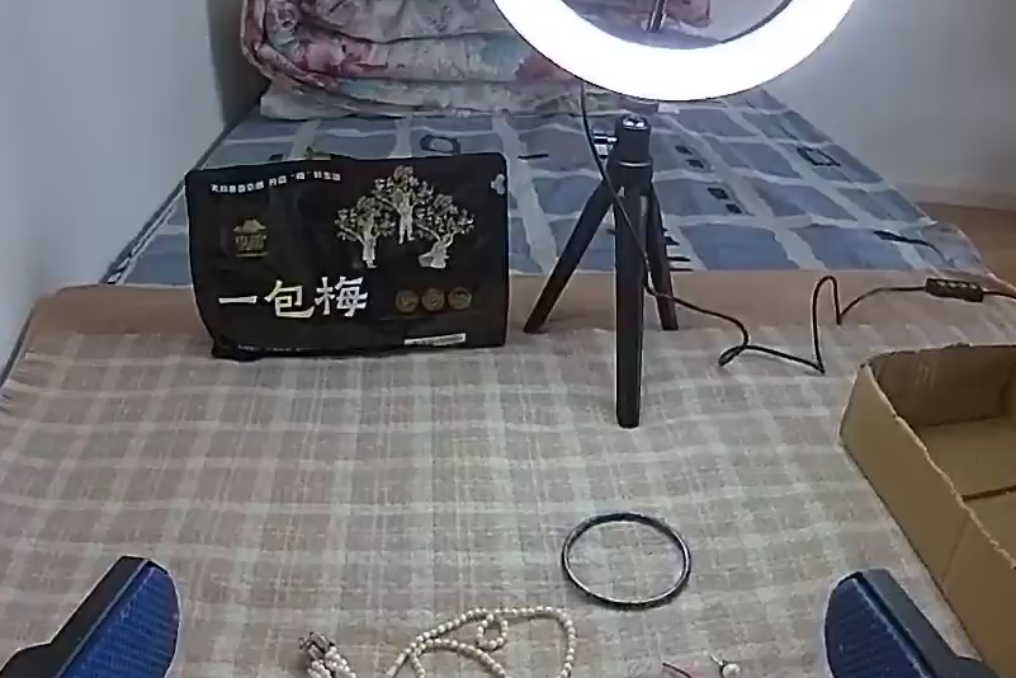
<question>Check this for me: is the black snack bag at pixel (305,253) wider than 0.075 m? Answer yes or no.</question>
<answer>yes</answer>
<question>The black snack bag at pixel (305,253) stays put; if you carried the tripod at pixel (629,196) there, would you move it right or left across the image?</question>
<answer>left</answer>
